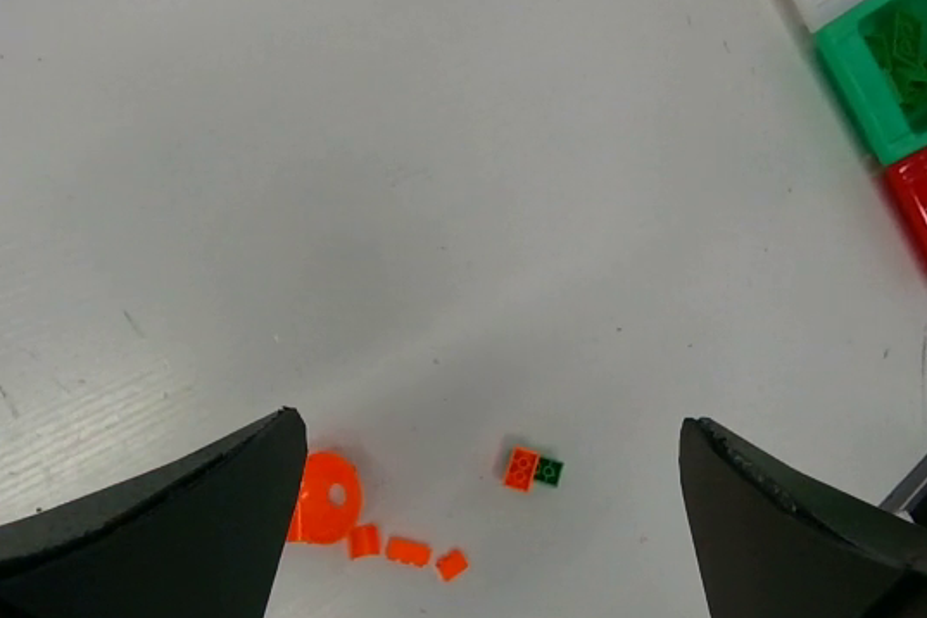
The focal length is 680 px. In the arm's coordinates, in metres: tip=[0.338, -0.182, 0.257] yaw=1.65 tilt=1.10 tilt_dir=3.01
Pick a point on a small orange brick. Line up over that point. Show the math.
Small orange brick: pixel (406, 551)
Where the gripper would land: (340, 450)
Gap right in the image ≈ 0.039 m
Gap up in the image ≈ -0.055 m
Image right, in the arm's axes = (cos(yaw), sin(yaw)) = (cos(1.65), sin(1.65)) = (-0.079, 0.997)
Image up, in the arm's axes = (-sin(yaw), cos(yaw)) = (-0.997, -0.079)
Move = gap right × image right + gap up × image up = 0.039 × (-0.079, 0.997) + (-0.055) × (-0.997, -0.079) = (0.052, 0.043) m
Target = tip + move = (0.338, -0.182) + (0.052, 0.043) = (0.390, -0.139) m
Length of the move = √(0.052² + 0.043²) = 0.067 m
Already lined up (within 0.02 m)? 0.067 ≥ 0.02, so no
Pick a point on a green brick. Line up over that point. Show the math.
Green brick: pixel (548, 472)
Where the gripper would land: (340, 450)
Gap right in the image ≈ 0.122 m
Gap up in the image ≈ -0.011 m
Image right, in the arm's axes = (cos(yaw), sin(yaw)) = (cos(1.65), sin(1.65)) = (-0.079, 0.997)
Image up, in the arm's axes = (-sin(yaw), cos(yaw)) = (-0.997, -0.079)
Move = gap right × image right + gap up × image up = 0.122 × (-0.079, 0.997) + (-0.011) × (-0.997, -0.079) = (0.001, 0.123) m
Target = tip + move = (0.338, -0.182) + (0.001, 0.123) = (0.339, -0.059) m
Length of the move = √(0.001² + 0.123²) = 0.123 m
Already lined up (within 0.02 m)? 0.123 ≥ 0.02, so no
